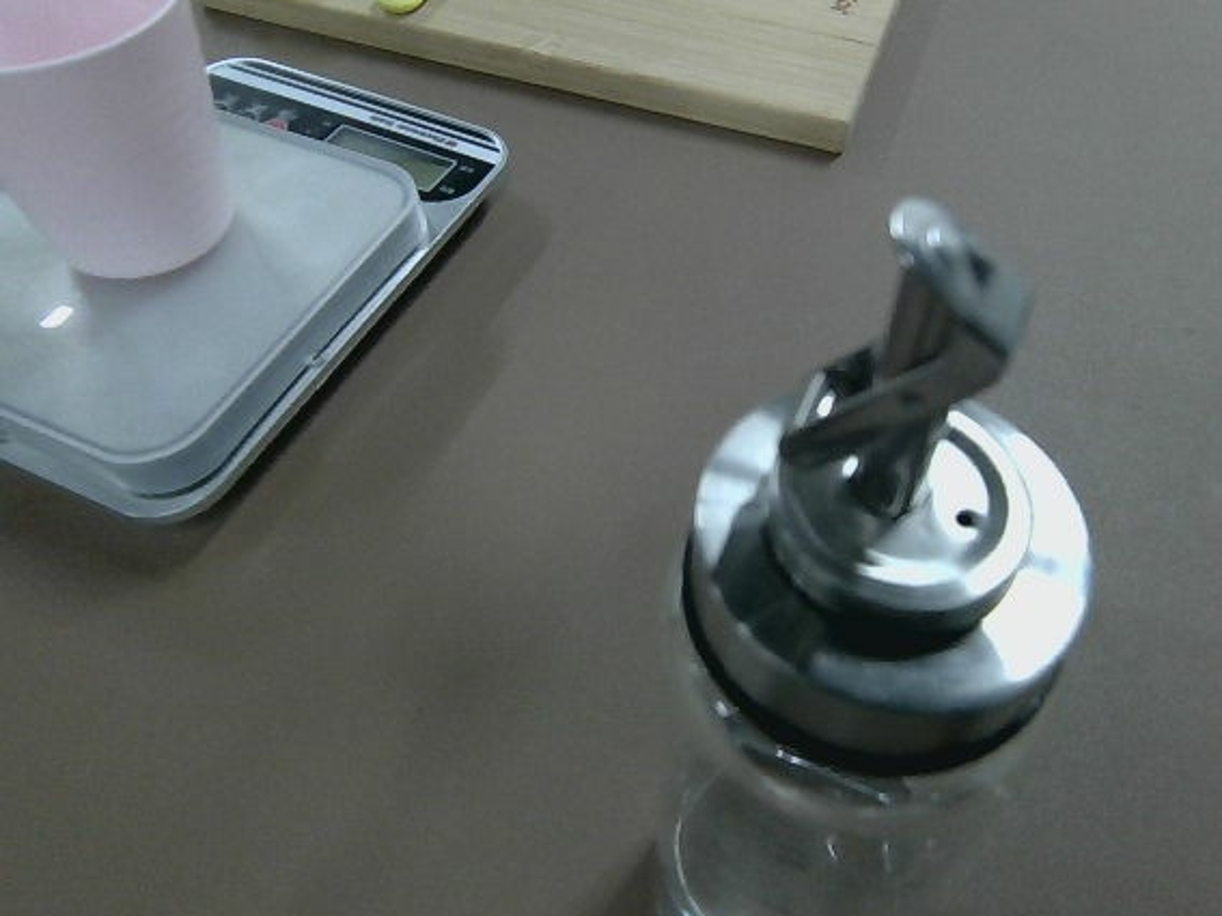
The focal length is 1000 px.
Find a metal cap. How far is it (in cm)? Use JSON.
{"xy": [889, 563], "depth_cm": 11.6}
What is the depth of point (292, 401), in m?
0.317
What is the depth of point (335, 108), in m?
0.411
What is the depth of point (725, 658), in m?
0.124
